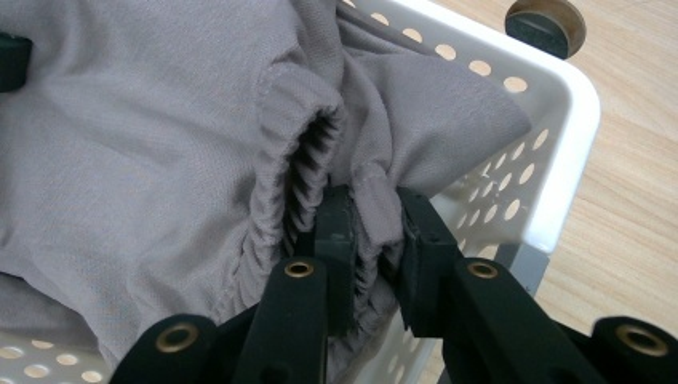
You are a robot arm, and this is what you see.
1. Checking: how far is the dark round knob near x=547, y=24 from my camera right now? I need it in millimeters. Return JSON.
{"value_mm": 219}
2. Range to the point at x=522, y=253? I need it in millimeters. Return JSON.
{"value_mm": 110}
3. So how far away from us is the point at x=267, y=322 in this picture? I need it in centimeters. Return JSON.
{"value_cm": 5.7}
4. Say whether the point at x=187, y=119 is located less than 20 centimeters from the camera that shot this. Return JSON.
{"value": true}
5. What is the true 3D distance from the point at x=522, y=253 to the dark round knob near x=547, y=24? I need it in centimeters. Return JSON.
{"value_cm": 18.4}
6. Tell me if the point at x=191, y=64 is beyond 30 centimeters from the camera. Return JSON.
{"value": false}
